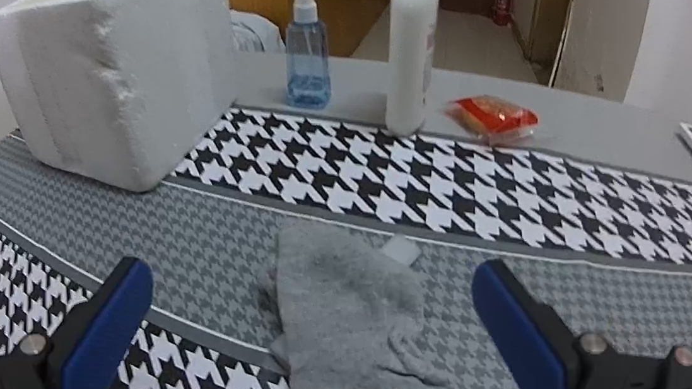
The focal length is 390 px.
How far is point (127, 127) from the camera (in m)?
0.25
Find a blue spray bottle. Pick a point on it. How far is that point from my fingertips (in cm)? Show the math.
Where the fingertips would meet: at (314, 256), depth ≈ 12.9 cm
Blue spray bottle: at (308, 49), depth ≈ 36.4 cm
Forward = object depth - fingertip depth = 36.4 - 12.9 = 23.5 cm
Right of the fingertips ≈ -0.4 cm
Down from the fingertips ≈ -13.3 cm
Straight-line distance = √(forward² + right² + down²) = √(23.5² + (-0.4)² + (-13.3)²) = 27.0 cm
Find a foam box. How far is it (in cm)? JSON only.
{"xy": [116, 74], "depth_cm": 23.3}
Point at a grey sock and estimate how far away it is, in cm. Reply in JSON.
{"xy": [356, 326], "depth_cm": 18.4}
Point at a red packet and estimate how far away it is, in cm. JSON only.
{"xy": [494, 115], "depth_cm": 32.8}
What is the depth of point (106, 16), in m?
0.21
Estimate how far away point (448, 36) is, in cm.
282.1
